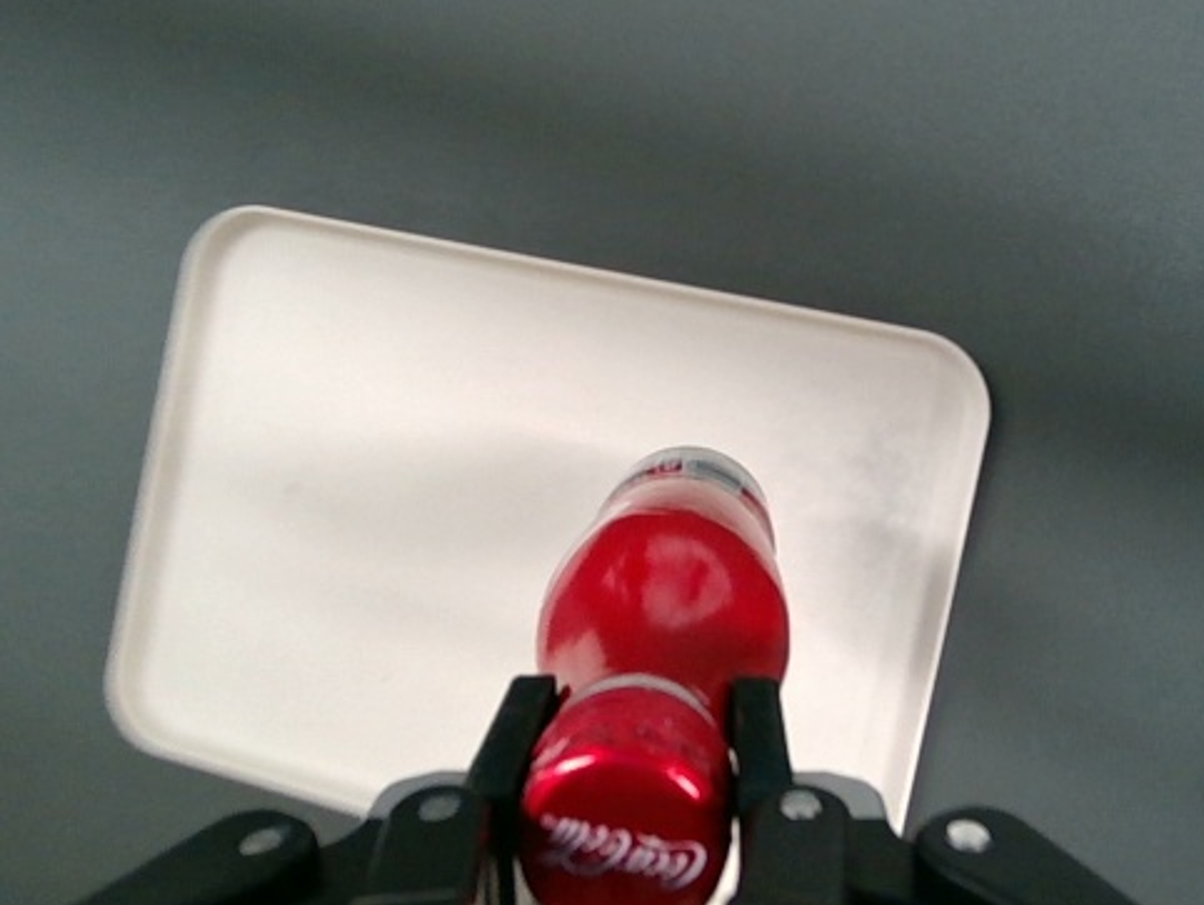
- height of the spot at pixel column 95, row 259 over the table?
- 0.0 cm
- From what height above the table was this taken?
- 41.7 cm
